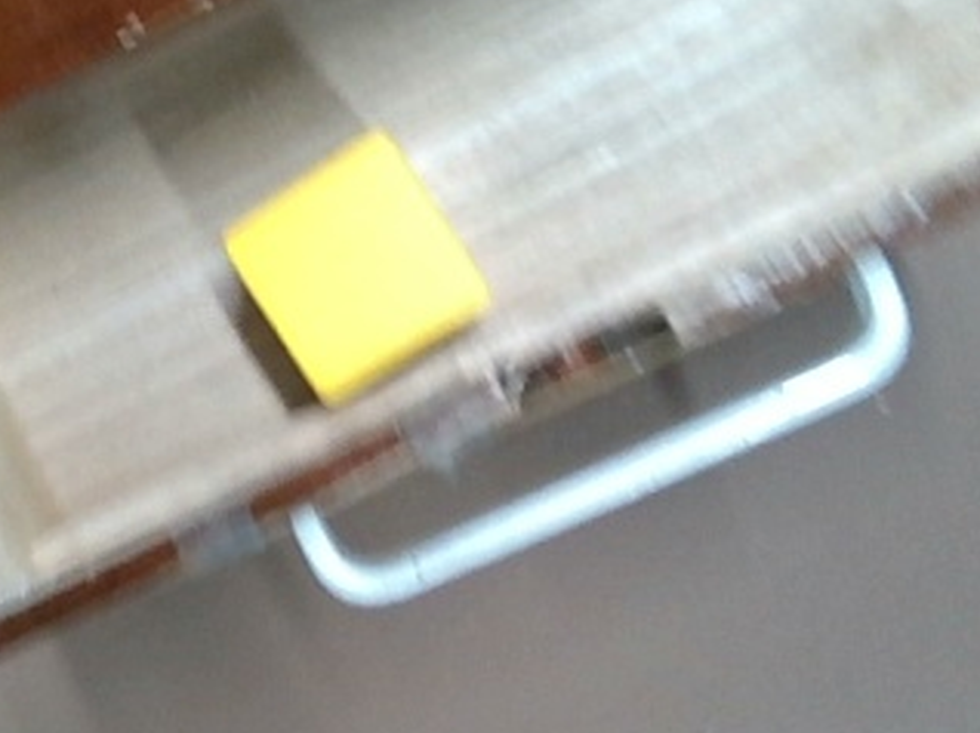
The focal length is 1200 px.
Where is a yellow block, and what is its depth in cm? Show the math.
Pixel: (359, 263)
Opposite edges: (296, 178), (415, 358)
Span in pixels = sqrt((415 - 296)**2 + (358 - 178)**2) = 216 px
True span ~ 5.2 cm
Depth = focal length * true span / span in pixels = 1200 * 5.2 / 216 = 28.9 cm
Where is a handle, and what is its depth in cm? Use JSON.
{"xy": [633, 491], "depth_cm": 45.7}
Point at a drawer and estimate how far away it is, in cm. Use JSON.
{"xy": [694, 56], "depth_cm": 32.3}
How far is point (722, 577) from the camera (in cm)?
45.7
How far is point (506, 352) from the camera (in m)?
0.31
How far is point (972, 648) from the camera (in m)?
0.45
